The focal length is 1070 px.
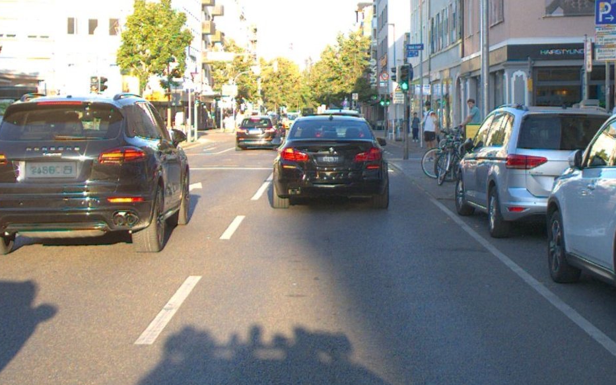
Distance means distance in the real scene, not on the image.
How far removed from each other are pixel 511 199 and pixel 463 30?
37609mm

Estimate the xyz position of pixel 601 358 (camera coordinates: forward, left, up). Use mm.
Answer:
(6848, -1887, -1016)

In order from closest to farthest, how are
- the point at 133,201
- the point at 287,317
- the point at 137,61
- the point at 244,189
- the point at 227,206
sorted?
the point at 287,317 < the point at 133,201 < the point at 227,206 < the point at 244,189 < the point at 137,61

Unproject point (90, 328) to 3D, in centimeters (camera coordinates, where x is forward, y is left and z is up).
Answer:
(777, 155, -92)

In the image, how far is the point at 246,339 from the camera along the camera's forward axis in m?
7.32

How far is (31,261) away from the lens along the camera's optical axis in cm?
1131

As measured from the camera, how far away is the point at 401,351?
23.1 ft

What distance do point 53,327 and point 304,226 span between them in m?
7.07

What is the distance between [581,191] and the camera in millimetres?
9139

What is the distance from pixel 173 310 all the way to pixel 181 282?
4.39ft

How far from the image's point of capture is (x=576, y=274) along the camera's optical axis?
9778mm

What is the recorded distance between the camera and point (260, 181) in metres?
23.9

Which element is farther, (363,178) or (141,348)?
(363,178)

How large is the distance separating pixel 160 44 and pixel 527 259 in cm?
4544

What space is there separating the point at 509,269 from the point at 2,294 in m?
4.80

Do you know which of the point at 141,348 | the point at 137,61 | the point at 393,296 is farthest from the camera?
the point at 137,61

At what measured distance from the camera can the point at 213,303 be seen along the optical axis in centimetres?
867

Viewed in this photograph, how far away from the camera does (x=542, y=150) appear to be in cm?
1289

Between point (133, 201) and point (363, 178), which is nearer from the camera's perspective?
point (133, 201)

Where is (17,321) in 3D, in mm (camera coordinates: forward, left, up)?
(8025, 2128, -900)

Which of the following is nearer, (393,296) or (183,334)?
(183,334)

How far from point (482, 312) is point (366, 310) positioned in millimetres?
935

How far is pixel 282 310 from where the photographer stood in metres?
8.51
